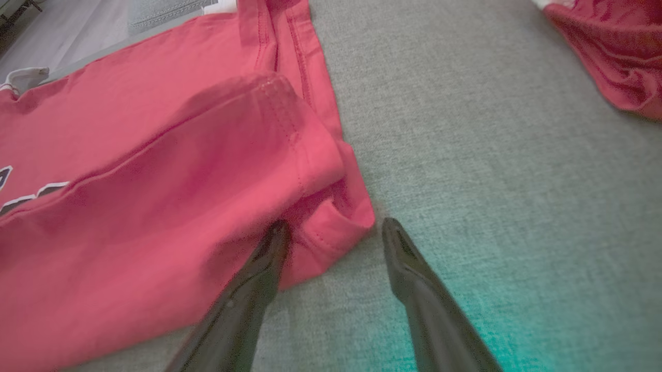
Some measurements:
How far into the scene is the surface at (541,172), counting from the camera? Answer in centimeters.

Seen from the camera, the surface at (541,172) lies at a depth of 10 cm.

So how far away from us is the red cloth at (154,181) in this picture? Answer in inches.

Relative to the camera, the red cloth at (154,181) sits at a depth of 4 in.

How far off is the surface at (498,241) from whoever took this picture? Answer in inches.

The z-distance from the camera to the surface at (498,241) is 4 in.

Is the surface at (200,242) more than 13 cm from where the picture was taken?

No

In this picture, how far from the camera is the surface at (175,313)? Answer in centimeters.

In this image, the depth of the surface at (175,313) is roughly 9 cm.

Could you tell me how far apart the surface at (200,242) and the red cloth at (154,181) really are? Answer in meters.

The distance of the surface at (200,242) from the red cloth at (154,181) is about 0.03 m.

